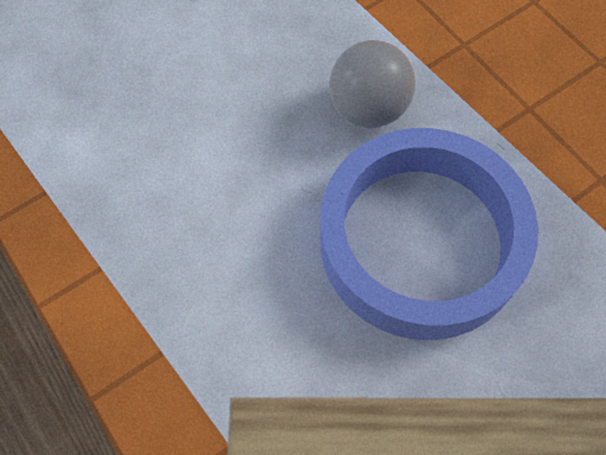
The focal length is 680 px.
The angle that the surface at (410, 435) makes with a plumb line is 90°.
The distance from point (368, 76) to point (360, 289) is 10.1 cm.
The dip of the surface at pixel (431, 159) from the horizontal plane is 90°.
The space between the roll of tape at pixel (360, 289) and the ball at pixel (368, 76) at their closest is 0.9 cm.
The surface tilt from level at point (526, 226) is 0°.
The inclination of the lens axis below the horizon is 66°.
